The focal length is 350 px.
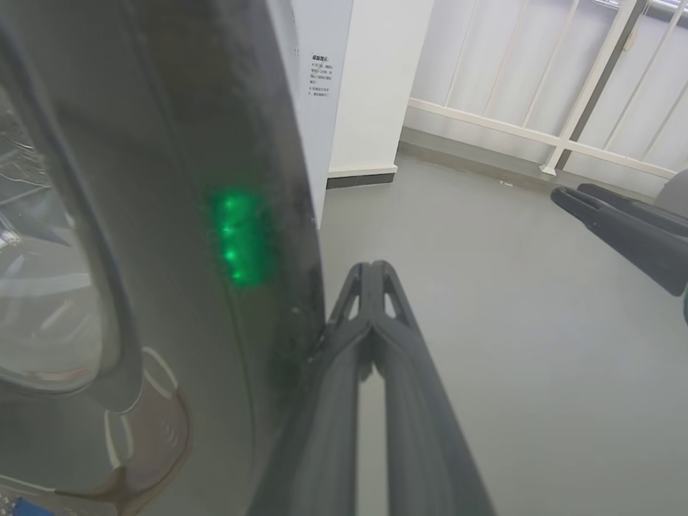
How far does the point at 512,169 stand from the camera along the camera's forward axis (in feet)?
5.593

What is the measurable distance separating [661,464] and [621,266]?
2.525 feet

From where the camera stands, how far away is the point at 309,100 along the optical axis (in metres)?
0.436

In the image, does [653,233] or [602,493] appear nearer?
[653,233]

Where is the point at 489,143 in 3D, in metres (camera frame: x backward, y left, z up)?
(-1.812, -0.784, 0.620)

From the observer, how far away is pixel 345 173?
1275 millimetres

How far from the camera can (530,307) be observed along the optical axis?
909mm

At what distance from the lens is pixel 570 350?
801 mm

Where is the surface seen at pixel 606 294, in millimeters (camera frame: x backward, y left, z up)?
(-1001, -812, -115)

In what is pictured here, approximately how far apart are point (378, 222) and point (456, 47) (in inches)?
42.99

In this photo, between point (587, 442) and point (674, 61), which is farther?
point (674, 61)

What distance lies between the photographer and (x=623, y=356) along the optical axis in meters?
0.803

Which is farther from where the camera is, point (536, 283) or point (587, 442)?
point (536, 283)

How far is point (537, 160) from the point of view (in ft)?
5.746

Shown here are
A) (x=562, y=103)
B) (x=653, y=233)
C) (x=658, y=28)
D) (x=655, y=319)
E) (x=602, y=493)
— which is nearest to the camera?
(x=653, y=233)

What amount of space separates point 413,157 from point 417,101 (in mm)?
337

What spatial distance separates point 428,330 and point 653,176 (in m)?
1.611

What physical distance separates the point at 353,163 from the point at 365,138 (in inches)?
3.85

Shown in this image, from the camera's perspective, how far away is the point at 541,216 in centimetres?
138.0

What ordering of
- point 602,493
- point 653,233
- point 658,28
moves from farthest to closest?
point 658,28
point 602,493
point 653,233

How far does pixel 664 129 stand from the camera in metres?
1.402

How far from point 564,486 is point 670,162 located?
1.712m

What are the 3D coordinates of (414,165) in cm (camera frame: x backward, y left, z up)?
(-160.3, -32.5, 42.8)
